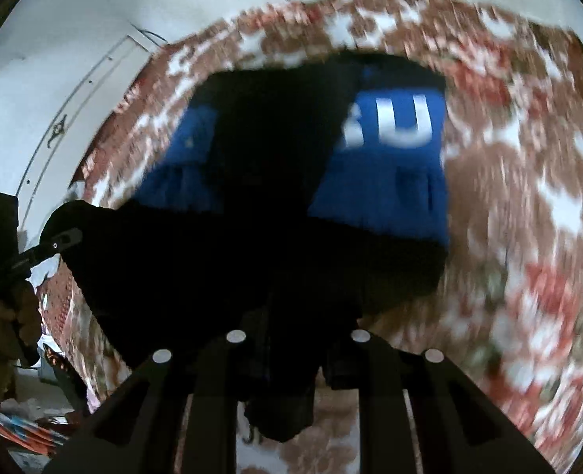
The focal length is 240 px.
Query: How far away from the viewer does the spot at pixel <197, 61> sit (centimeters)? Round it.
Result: Roughly 60 cm.
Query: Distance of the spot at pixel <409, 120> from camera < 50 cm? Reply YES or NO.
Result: YES.
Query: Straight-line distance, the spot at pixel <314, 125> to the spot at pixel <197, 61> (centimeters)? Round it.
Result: Roughly 60 cm.
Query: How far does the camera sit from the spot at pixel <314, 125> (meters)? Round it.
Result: Roughly 0.33 m.
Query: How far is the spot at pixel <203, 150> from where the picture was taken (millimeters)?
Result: Roughly 401 mm.
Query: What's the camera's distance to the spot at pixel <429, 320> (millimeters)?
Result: Roughly 228 mm.
